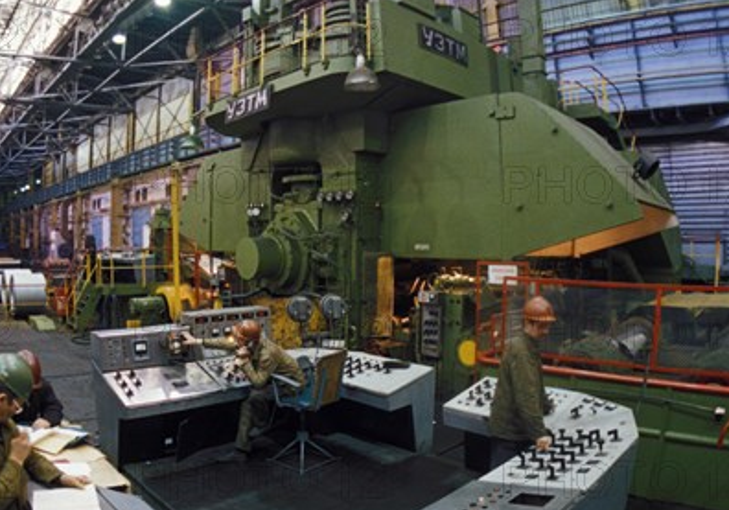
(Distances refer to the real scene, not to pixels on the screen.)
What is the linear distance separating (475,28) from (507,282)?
17.0ft

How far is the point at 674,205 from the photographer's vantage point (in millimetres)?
14656

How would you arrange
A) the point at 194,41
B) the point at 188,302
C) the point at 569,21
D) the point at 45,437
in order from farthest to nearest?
1. the point at 194,41
2. the point at 569,21
3. the point at 188,302
4. the point at 45,437

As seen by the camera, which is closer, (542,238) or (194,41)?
(542,238)

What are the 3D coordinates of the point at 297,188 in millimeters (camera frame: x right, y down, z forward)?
(-1195, -1159, 9962)

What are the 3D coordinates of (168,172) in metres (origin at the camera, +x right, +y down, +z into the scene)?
(-6.76, -2.85, 19.20)

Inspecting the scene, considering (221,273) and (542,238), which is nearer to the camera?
(542,238)

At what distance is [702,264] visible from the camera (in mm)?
14330

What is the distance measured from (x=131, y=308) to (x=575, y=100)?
39.3 feet

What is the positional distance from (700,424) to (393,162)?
5.47 meters

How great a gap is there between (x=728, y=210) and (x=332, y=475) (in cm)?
1271

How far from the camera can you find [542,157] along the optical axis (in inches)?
300

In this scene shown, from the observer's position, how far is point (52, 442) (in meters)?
3.13

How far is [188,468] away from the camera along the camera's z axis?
538cm

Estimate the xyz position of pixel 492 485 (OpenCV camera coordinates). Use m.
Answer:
(0.69, 1.26, 3.23)

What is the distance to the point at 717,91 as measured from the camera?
546 inches

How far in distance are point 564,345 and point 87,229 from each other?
2464cm

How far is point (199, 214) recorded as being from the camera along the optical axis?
40.0 ft

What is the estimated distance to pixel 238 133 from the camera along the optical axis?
421 inches

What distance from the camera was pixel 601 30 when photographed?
15067 millimetres

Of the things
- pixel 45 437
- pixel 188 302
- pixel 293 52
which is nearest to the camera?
pixel 45 437

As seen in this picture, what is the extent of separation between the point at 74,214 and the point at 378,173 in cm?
2266
